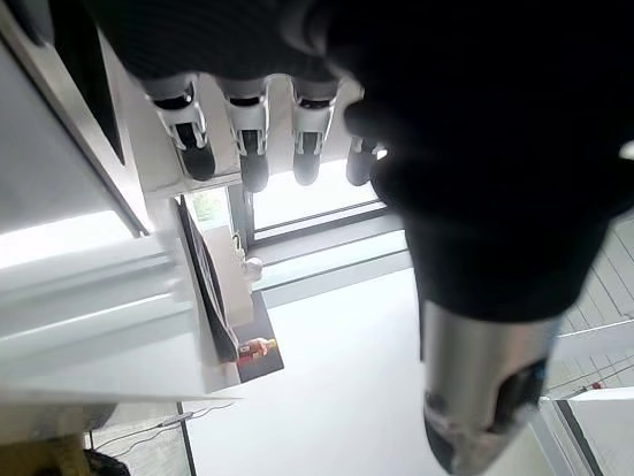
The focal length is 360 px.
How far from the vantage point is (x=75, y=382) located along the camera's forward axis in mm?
83

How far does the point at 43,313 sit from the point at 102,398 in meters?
0.03

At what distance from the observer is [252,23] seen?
0.07 meters

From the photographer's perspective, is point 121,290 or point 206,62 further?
point 121,290

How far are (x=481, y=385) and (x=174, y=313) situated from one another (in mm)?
232

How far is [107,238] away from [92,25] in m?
0.17

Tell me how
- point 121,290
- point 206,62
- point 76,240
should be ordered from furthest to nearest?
point 121,290 → point 76,240 → point 206,62

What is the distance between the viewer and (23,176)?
0.305ft

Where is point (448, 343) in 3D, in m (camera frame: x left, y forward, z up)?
(-0.025, 0.068, -0.020)

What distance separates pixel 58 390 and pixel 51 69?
4.27 inches

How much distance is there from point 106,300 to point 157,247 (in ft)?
0.51

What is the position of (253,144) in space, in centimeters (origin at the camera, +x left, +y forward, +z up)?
(2.9, 16.5, 4.2)

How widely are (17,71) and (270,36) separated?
8.7 cm

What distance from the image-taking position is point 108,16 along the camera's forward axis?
2.91 inches

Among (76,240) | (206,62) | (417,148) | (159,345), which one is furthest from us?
(159,345)

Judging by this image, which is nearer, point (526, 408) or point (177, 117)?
point (526, 408)

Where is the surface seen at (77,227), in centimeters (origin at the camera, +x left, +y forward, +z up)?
(8.0, 12.0, 0.4)

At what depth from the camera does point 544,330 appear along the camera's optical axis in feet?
0.20

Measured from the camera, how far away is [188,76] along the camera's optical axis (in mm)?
107

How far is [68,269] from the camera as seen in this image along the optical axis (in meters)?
0.10

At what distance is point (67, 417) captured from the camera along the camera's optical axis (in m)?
0.11

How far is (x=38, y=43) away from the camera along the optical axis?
11.7 cm

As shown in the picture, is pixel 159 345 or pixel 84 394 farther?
pixel 159 345
